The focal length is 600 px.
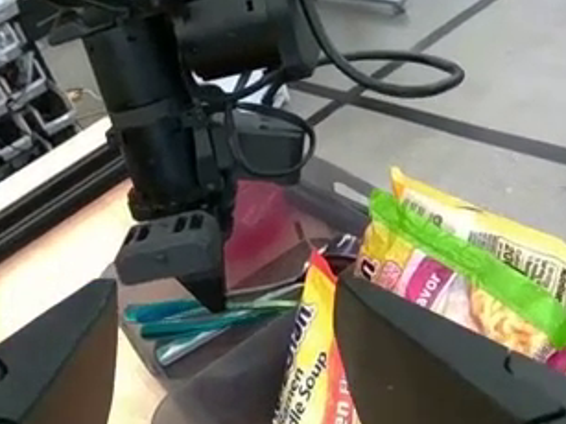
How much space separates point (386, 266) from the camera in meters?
0.318

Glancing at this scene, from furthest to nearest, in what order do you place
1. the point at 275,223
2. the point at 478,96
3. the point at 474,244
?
the point at 478,96
the point at 275,223
the point at 474,244

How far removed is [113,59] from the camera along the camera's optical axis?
321mm

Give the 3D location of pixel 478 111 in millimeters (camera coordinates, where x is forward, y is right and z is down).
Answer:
(2138, 633, -337)

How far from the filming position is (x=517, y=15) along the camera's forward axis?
2580mm

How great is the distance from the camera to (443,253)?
30.3 centimetres

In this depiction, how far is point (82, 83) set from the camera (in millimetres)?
3405

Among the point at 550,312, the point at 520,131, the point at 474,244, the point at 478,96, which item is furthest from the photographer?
the point at 478,96

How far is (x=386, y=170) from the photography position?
2.011 meters

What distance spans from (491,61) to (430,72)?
0.208 metres

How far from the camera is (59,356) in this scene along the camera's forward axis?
0.069 m

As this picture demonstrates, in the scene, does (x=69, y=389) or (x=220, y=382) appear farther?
(x=220, y=382)

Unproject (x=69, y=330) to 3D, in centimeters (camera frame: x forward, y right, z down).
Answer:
(7.7, -2.9, 1.6)

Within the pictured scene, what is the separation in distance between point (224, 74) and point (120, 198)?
14.79 inches

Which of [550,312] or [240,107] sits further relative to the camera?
[240,107]

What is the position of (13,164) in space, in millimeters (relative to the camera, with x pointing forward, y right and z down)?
(2183, -1051, -184)

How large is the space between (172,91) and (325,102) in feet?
7.169

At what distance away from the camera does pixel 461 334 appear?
0.086 meters

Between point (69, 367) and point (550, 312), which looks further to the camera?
point (550, 312)

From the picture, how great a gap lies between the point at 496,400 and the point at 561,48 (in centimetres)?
249.0

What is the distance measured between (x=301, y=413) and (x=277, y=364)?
0.050 m

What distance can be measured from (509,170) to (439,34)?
0.989 metres

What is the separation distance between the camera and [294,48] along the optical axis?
1.009 feet
